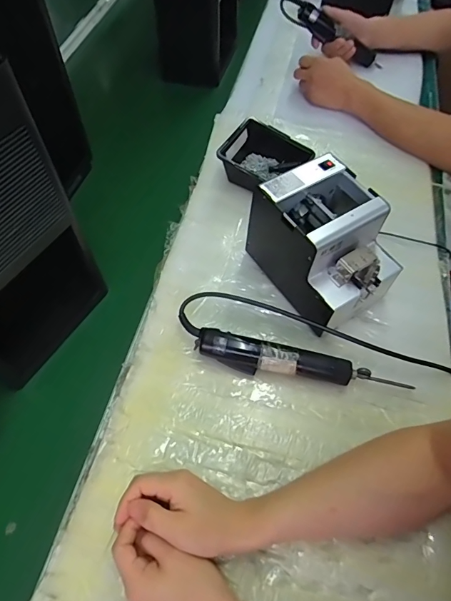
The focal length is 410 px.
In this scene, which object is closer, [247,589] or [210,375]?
[247,589]

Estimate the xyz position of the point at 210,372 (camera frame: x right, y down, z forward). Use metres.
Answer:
(-0.019, 0.096, 0.540)

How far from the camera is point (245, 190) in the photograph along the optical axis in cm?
71.6

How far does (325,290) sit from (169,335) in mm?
221

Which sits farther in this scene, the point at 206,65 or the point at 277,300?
the point at 206,65

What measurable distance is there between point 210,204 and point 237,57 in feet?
1.682

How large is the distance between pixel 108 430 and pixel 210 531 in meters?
0.183

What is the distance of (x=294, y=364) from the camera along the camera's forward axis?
0.515 metres

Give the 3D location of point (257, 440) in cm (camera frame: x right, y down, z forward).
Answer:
(3.9, 17.0, 49.4)

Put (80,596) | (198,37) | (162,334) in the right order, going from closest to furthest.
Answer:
(80,596) < (162,334) < (198,37)

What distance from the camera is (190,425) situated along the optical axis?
50.2 centimetres

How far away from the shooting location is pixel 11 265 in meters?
0.443

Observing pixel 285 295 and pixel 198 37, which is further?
pixel 198 37

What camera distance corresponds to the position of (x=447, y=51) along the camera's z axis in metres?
0.918

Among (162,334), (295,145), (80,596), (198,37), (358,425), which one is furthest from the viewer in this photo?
(198,37)

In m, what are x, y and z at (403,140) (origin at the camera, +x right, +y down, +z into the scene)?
(0.331, -0.296, 0.756)

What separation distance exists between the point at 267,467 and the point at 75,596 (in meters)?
0.236

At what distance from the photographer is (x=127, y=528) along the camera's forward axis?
0.397 meters

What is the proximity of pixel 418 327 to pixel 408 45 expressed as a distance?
743 millimetres

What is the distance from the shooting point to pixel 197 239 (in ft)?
2.177

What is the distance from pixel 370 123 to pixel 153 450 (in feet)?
2.324

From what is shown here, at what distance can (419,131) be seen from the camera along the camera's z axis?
28.54 inches

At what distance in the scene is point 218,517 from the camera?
38.8 cm
